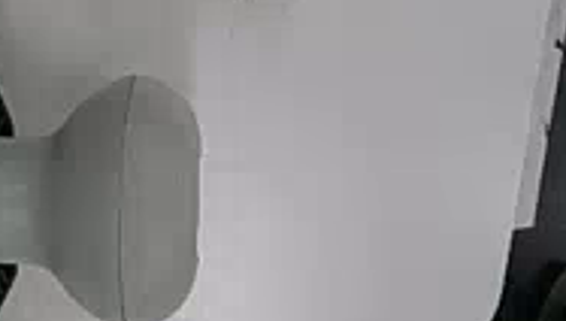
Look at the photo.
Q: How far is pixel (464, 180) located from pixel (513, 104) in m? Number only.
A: 0.054
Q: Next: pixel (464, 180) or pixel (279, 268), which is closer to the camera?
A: pixel (279, 268)
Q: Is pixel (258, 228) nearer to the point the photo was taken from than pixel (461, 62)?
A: Yes
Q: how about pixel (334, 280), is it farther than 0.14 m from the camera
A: Yes
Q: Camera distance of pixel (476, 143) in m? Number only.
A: 0.371
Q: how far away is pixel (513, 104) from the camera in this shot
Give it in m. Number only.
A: 0.386
